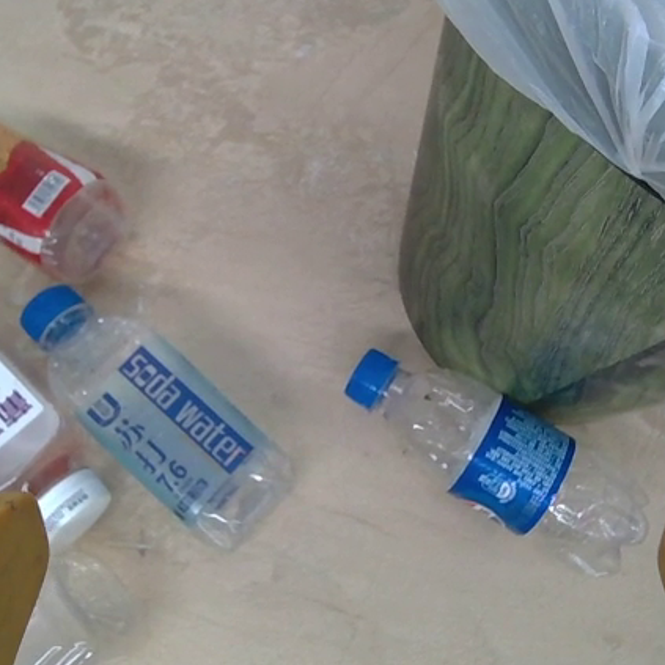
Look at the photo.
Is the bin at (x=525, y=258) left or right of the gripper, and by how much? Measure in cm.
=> Right 5.7 cm
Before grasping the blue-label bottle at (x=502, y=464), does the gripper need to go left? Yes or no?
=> No
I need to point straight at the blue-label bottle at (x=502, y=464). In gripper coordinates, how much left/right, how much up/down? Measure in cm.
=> Right 6.9 cm, down 12.6 cm
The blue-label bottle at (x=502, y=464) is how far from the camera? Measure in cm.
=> 29.0 cm
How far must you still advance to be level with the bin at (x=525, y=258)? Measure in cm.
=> 12.2 cm
